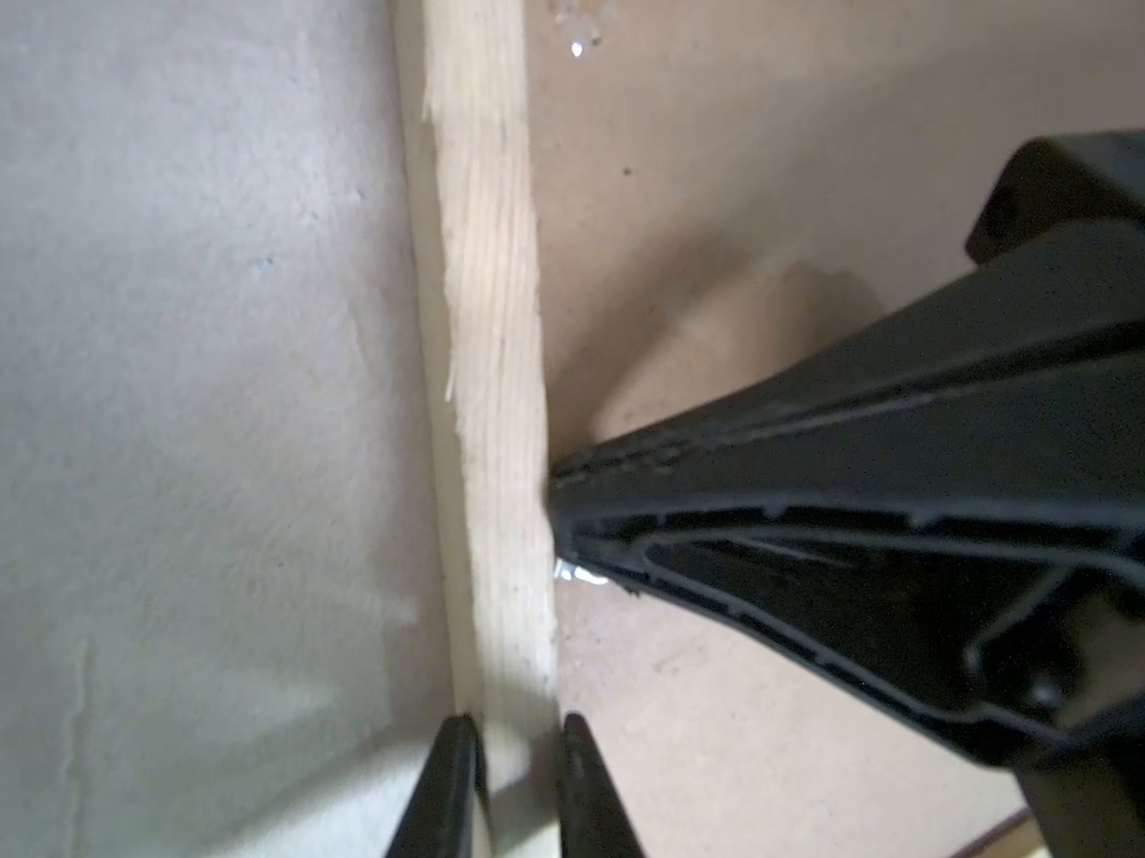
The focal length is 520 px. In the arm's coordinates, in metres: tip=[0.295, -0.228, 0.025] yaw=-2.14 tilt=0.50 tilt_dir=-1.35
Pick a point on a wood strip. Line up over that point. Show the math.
Wood strip: at (462, 40)
Where the gripper would land: (486, 706)
Offset right in the image ≈ -0.010 m
Offset up in the image ≈ 0.104 m
Image right, in the arm's axes = (cos(yaw), sin(yaw)) = (cos(-2.14), sin(-2.14)) = (-0.539, -0.842)
Image up, in the arm's axes = (-sin(yaw), cos(yaw)) = (0.842, -0.539)
Move = offset right · image right + offset up · image up = -0.010 · (-0.539, -0.842) + 0.104 · (0.842, -0.539) = (0.093, -0.048) m
New position = tip + move = (0.295, -0.228) + (0.093, -0.048) = (0.388, -0.276) m
Length of the move = √(0.093² + (-0.048)²) = 0.105 m
Lined up before the move (within 0.02 m)? 0.105 ≥ 0.02, so no
